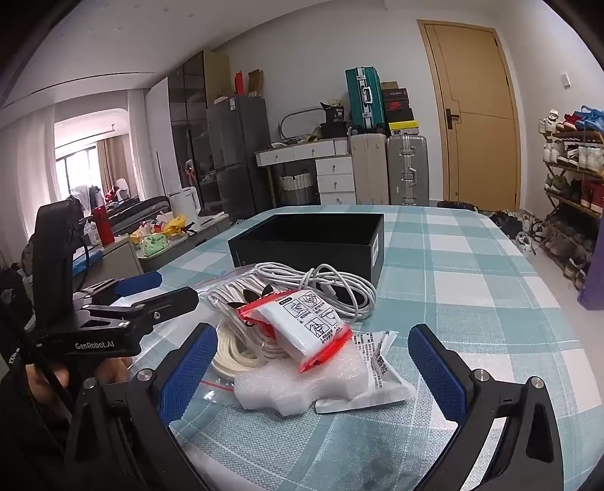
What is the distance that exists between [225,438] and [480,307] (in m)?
0.28

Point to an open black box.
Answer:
(313,238)

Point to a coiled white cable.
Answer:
[332, 287]

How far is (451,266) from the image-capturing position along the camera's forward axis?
29.9 centimetres

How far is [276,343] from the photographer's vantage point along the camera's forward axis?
6.39 inches

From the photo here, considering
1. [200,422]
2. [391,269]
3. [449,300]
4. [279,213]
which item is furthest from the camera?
[279,213]

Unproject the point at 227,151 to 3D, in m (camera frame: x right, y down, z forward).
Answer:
(-0.957, -1.225, 2.250)

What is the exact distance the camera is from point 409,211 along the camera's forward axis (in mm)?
572

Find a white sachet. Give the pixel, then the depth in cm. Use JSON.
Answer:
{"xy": [381, 374], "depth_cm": 15.2}

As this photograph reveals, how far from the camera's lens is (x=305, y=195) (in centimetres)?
222.4

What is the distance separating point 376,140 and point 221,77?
84.79 inches

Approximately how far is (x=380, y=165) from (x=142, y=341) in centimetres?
197.3

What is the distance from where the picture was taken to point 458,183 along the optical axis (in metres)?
1.95

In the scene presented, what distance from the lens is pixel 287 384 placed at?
0.14 meters

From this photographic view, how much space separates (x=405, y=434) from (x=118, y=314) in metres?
0.20

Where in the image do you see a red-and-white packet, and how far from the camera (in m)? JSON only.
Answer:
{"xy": [306, 329], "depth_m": 0.148}

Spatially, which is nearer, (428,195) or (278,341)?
(278,341)

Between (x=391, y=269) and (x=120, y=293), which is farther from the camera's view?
(x=391, y=269)

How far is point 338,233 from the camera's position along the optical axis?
342 mm

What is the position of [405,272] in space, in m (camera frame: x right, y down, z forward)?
(0.127, 0.015, 0.304)

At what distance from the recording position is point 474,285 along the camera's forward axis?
0.25m
